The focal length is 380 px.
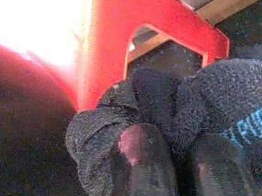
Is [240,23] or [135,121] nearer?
[135,121]

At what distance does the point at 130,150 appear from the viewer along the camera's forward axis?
0.080m

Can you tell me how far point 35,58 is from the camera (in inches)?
12.21

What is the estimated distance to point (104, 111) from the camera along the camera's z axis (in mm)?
116

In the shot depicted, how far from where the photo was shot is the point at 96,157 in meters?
0.106

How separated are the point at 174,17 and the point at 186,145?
352 millimetres

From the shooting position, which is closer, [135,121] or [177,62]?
[135,121]

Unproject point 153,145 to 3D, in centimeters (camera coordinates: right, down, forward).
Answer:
(0.5, 1.1, 8.1)

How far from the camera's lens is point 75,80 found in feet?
0.983

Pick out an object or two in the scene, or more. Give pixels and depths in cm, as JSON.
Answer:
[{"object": "red stool", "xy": [121, 7], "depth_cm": 33.4}, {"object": "dark navy sock", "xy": [249, 102], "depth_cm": 10.8}]

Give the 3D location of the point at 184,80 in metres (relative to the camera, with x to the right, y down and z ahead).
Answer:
(0.017, -0.005, 0.119)

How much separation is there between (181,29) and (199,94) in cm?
35.0

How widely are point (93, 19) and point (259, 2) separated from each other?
0.457 metres

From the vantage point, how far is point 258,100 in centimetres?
10.7

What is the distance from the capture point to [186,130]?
10.1 cm

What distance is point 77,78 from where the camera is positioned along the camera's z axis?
0.299 meters

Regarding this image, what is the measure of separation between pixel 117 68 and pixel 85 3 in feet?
0.204
